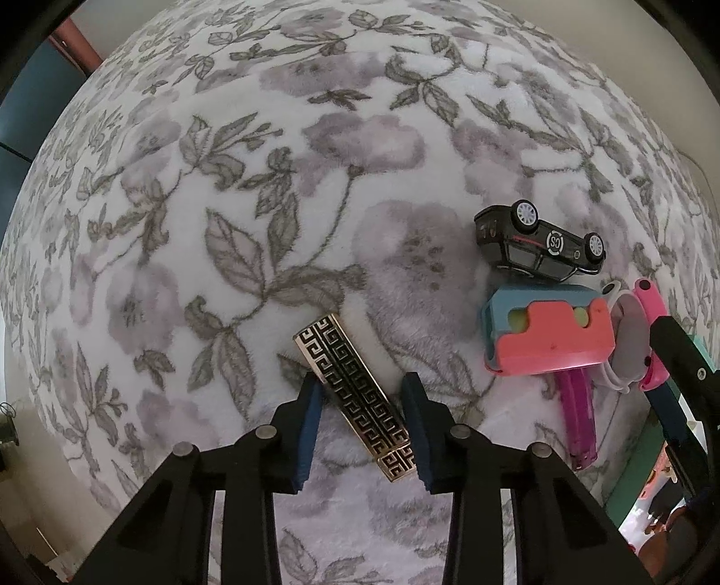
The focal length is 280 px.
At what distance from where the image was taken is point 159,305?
130 mm

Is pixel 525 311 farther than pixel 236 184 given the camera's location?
No

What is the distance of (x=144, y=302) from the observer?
5.12 inches

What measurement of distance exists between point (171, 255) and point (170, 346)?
0.171 ft

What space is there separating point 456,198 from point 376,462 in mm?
139

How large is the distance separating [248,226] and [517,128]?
17.7cm

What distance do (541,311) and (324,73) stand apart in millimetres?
184

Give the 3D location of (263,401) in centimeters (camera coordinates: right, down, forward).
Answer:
(-4.7, 5.3, 12.2)

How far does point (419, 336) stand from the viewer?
0.411 ft

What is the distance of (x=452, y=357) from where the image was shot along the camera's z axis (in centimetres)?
12.3

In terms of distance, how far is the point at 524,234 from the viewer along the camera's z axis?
0.327 ft

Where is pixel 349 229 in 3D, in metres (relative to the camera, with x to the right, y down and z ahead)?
(-0.005, -0.031, 0.132)

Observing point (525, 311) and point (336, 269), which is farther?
point (336, 269)

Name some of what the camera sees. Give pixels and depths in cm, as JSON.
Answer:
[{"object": "floral blanket", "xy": [225, 202], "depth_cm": 13.6}, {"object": "black toy car", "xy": [539, 245], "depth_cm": 10.0}]

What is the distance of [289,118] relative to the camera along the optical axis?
0.142m

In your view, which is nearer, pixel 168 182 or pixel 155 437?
pixel 155 437

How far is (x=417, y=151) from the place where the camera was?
13.7 centimetres

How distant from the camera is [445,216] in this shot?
0.132 meters
